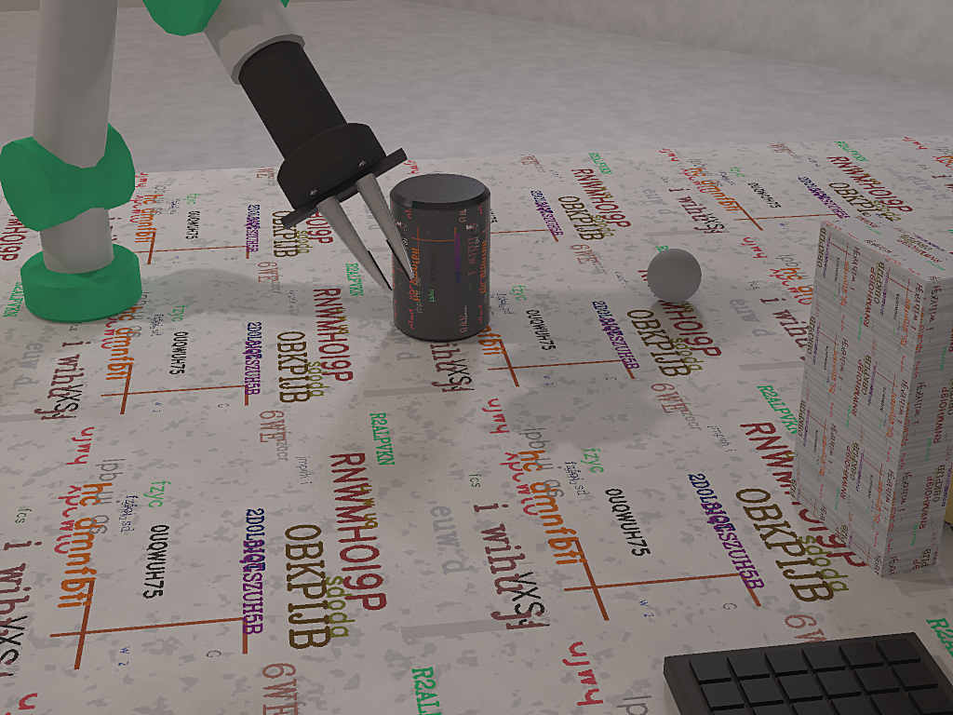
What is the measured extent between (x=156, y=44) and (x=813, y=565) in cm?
419.4

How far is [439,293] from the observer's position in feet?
3.29

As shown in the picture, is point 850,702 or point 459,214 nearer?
point 850,702

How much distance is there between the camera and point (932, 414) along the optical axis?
2.347 feet

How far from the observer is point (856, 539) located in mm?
769

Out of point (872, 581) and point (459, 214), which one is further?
point (459, 214)

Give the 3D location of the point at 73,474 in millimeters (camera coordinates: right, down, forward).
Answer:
(-251, 73, 854)

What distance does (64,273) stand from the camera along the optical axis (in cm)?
105.7

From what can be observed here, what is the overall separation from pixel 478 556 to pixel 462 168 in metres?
0.70

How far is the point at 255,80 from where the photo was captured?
84.9 centimetres

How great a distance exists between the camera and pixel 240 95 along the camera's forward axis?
401.2 cm

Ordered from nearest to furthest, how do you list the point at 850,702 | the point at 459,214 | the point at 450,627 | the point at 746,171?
1. the point at 850,702
2. the point at 450,627
3. the point at 459,214
4. the point at 746,171

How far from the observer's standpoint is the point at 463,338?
1026mm

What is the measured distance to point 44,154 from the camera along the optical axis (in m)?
1.00

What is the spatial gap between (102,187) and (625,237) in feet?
1.49

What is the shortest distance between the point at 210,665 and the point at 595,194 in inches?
29.63

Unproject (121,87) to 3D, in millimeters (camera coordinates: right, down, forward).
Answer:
(-1058, -803, 4089)
